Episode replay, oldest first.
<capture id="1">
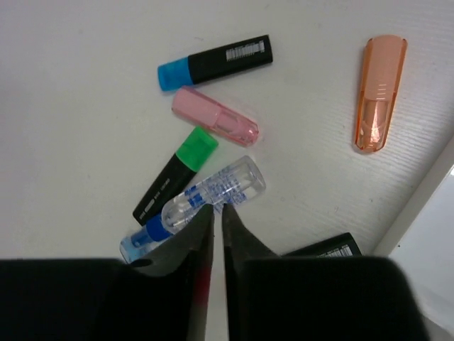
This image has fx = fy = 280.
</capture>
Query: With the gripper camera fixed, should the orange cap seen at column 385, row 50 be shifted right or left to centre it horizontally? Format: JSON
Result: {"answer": "left"}
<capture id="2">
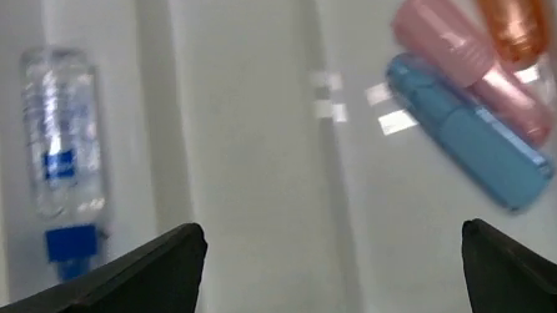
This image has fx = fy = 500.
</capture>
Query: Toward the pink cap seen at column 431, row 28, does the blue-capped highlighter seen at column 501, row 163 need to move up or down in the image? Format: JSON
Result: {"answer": "up"}
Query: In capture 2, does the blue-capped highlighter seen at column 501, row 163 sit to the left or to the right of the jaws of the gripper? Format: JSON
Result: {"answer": "right"}
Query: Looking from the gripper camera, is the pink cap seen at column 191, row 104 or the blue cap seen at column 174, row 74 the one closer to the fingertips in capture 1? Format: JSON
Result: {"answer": "pink cap"}
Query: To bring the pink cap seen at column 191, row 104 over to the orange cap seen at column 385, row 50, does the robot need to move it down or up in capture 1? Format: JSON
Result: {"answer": "up"}
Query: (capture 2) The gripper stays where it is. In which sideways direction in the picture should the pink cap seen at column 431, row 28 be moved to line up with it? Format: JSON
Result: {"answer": "left"}
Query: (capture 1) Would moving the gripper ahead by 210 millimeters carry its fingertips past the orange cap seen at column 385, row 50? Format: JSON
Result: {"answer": true}
